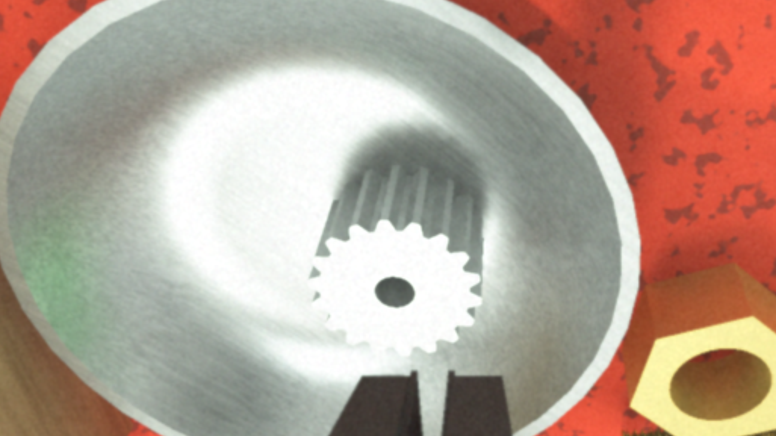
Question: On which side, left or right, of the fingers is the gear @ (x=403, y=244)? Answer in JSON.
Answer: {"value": "left"}

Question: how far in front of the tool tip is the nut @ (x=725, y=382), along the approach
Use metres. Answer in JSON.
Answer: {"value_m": 0.064}

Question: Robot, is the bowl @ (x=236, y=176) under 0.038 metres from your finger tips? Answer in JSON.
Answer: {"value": false}

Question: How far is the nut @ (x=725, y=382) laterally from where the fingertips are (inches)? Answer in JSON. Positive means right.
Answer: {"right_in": 2.1}

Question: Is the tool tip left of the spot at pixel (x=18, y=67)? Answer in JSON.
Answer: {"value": false}

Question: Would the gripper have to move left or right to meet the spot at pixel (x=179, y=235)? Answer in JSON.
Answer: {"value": "left"}

